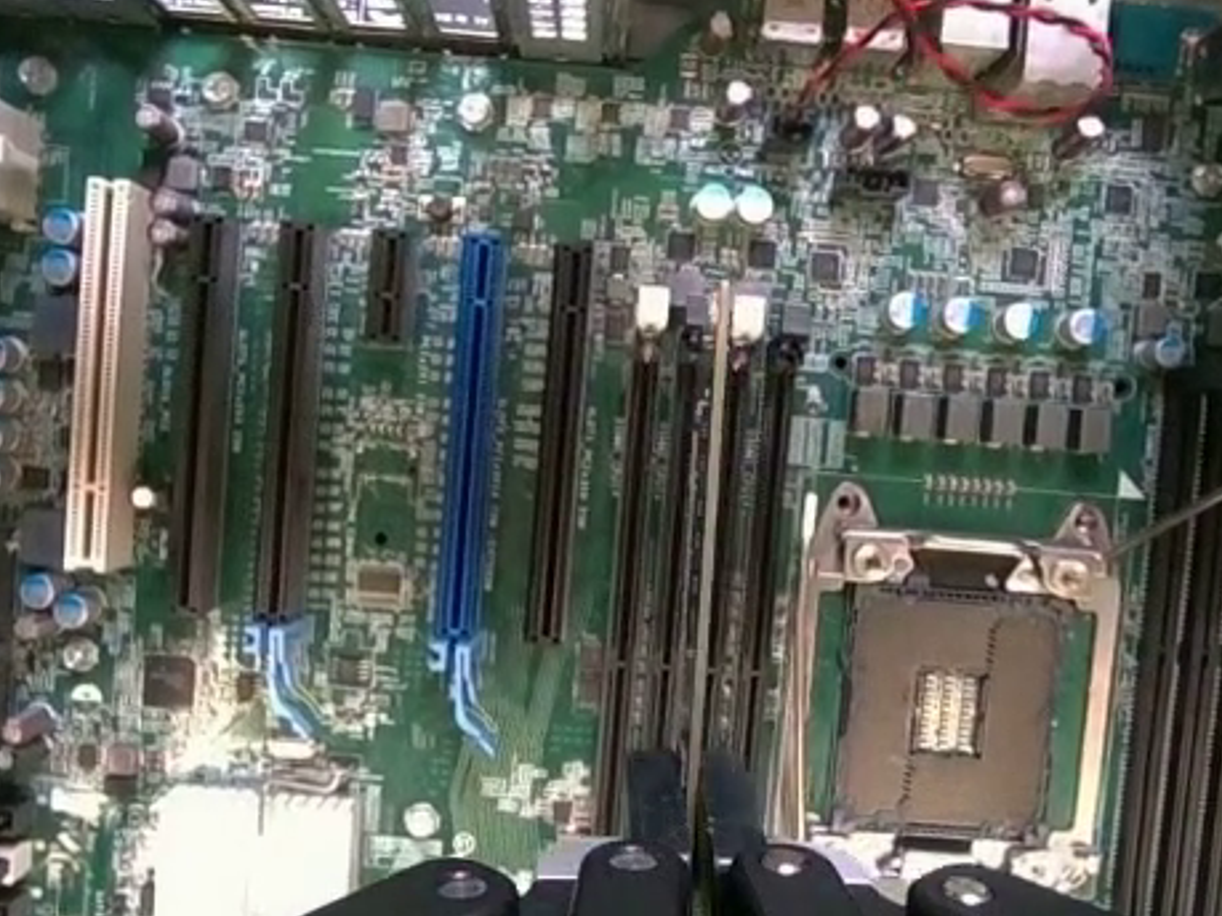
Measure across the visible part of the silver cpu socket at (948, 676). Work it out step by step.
True span ≈ 7.1 cm
Edges: (934, 833), (962, 534)
Span in pixels = √((962 - 934)² + (833 - 534)²) = 300 px
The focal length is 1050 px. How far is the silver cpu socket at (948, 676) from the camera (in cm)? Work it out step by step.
Depth = focal length × true span / span in pixels = 1050 × 7.1 / 300 = 24.9 cm
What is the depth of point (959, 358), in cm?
24.1
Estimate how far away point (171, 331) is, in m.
0.237
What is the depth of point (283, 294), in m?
0.228
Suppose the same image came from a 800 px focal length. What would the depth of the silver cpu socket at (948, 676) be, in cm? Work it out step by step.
Depth = focal length × true span / span in pixels = 800 × 7.1 / 300 = 18.9 cm
